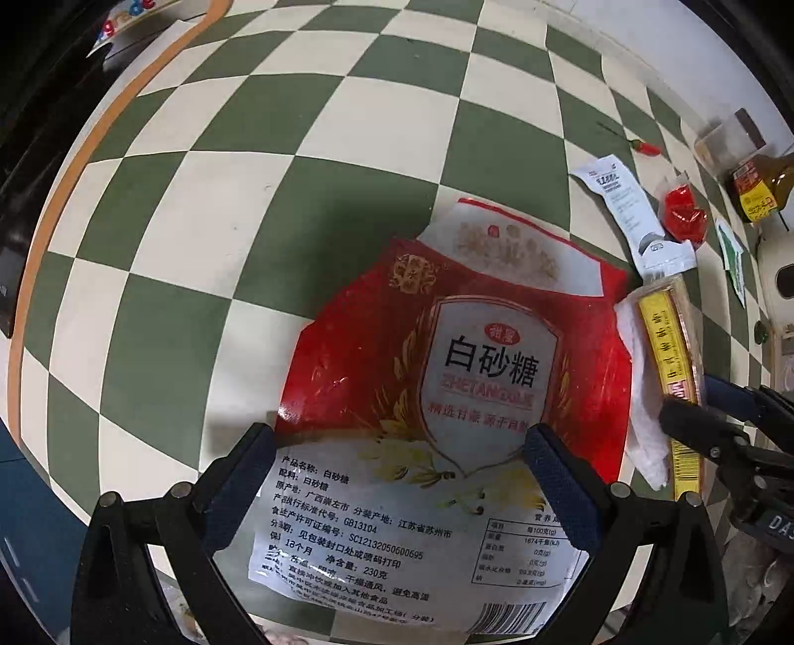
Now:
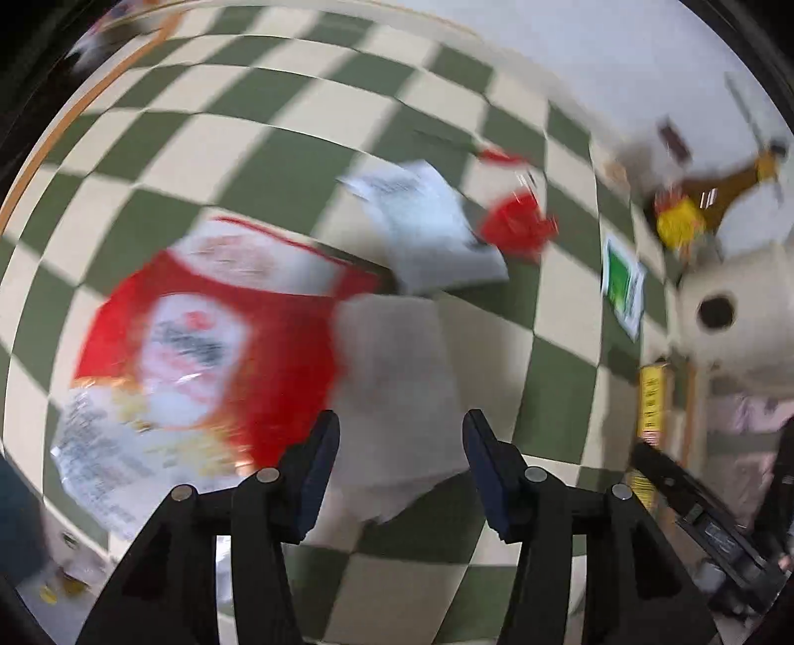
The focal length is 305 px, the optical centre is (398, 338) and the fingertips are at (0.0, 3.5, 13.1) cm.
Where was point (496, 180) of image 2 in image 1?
[654, 171]
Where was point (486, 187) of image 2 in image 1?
[652, 179]
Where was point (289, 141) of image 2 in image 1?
[496, 120]
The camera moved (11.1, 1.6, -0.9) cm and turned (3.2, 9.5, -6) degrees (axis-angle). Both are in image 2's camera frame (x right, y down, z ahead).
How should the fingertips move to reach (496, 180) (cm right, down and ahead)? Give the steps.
In image 1: (654, 171)
Lens distortion: too large to triangulate
Depth by eye ≈ 19.0 cm
Right of the camera ≈ 7.0 cm
Down from the camera ≈ -11.4 cm
From the fingertips = (right, down, depth) - fingertips = (7.0, -11.4, 19.0) - (0.0, 3.5, 13.1) = (7.0, -14.9, 5.9) cm
Would the fingertips close on that exact spot? no
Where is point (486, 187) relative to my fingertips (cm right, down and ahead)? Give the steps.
In image 1: (652, 179)
Lens distortion: too large to triangulate
Depth by eye ≈ 18.5 cm
Right of the camera ≈ 6.1 cm
Down from the camera ≈ -10.4 cm
From the fingertips = (right, down, depth) - fingertips = (6.1, -10.4, 18.5) - (0.0, 3.5, 13.1) = (6.1, -13.9, 5.4) cm
Would the fingertips close on that exact spot? no
